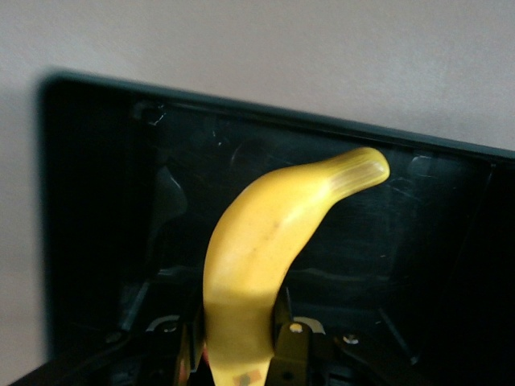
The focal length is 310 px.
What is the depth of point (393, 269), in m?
0.288
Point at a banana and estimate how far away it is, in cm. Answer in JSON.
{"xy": [265, 250], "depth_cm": 13.0}
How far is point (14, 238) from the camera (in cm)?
26.6
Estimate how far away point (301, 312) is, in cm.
29.7
